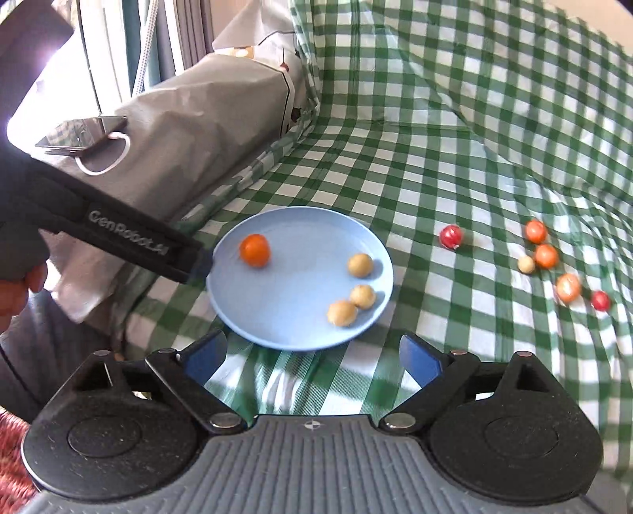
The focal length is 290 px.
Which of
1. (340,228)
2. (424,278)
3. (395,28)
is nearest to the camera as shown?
(424,278)

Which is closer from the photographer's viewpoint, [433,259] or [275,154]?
[433,259]

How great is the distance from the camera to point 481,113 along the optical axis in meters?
0.476

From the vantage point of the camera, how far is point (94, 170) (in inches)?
9.51

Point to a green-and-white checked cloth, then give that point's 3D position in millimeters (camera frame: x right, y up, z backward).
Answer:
(454, 131), at (267, 255, -477)

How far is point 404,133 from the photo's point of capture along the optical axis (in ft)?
1.762

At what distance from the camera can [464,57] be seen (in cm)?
43.3

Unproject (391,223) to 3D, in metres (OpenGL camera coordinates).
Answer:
(0.107, 0.058, -0.400)

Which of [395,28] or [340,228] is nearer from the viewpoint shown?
[340,228]

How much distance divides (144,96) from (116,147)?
0.140 meters

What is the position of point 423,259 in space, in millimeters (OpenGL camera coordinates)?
(136, 6, -352)

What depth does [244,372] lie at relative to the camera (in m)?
0.252

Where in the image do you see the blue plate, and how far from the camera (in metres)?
[285, 328], 0.280 metres

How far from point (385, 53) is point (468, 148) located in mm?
267

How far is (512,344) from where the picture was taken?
0.871 feet

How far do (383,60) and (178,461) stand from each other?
680mm

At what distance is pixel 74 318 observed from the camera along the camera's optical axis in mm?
227

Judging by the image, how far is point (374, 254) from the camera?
1.093ft

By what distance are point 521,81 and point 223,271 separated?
2.146 ft
